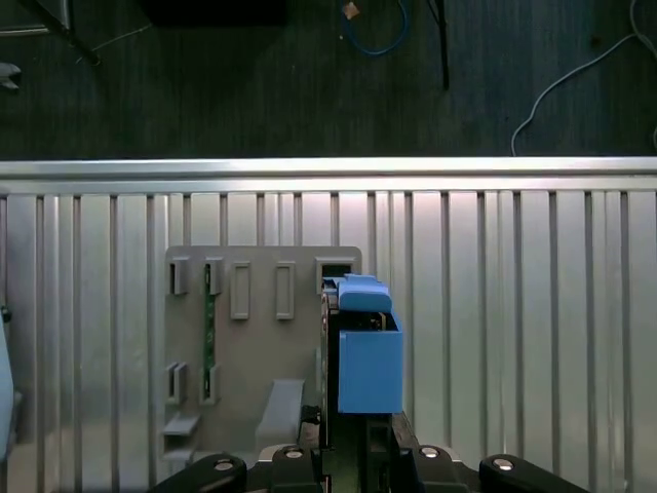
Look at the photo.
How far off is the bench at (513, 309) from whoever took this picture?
0.438 meters
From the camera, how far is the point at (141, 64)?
1.270 meters
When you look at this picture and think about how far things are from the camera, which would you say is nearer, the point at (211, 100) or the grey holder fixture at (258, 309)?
the grey holder fixture at (258, 309)
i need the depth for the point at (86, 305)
0.430 meters
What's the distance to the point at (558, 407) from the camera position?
0.437 meters
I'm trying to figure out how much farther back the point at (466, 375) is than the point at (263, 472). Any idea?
0.332 meters
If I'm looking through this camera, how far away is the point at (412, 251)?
0.437 meters
